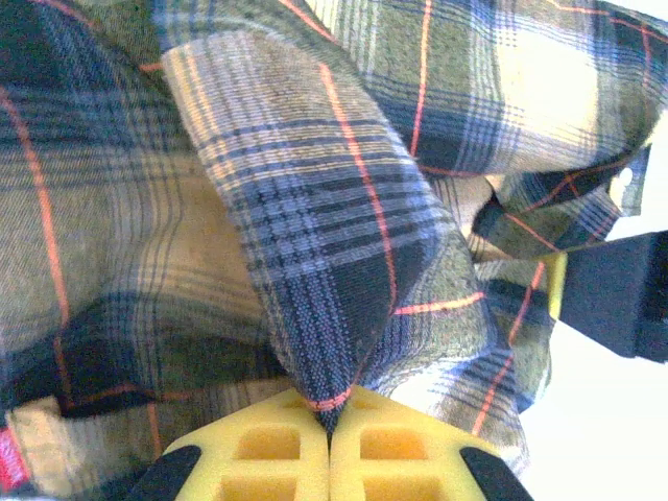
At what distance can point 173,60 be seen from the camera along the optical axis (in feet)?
0.239

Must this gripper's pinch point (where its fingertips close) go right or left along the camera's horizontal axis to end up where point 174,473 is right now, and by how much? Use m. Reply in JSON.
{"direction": "left", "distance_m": 0.022}

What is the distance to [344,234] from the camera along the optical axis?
0.245 feet

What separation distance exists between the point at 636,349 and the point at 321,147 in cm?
18.8

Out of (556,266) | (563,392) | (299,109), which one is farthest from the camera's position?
(563,392)

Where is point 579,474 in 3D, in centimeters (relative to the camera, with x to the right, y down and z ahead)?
(20.1, 17.5, 32.3)

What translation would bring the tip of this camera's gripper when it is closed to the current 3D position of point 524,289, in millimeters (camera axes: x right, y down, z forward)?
(103, -16, 120)

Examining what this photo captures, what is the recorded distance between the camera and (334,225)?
0.074m

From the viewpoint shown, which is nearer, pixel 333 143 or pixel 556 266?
pixel 333 143

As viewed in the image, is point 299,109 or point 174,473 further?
point 299,109

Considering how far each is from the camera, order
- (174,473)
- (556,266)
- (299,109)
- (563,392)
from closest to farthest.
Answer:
(174,473), (299,109), (556,266), (563,392)

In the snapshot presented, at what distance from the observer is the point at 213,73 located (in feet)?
0.239

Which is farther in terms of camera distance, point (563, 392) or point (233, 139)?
point (563, 392)

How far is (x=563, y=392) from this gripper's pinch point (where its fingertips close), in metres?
0.281

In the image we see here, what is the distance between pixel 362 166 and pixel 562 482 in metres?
0.348

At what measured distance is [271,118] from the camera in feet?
0.243

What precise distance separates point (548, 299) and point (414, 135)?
115 mm

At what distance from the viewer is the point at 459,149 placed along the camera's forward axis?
17.5 cm

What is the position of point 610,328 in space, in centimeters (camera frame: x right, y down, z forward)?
(13.2, 3.5, 18.9)

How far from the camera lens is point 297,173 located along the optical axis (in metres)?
0.073

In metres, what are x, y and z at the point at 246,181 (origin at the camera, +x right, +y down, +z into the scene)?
(-0.014, -0.012, 0.070)

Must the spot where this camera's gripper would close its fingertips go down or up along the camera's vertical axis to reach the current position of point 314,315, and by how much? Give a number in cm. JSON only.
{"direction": "up", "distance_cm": 2.4}

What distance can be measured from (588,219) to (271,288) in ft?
0.842

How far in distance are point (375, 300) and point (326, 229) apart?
1.6 centimetres

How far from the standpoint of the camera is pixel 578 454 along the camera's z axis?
1.050 feet

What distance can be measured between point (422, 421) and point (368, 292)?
2.4cm

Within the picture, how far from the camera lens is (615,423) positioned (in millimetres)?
342
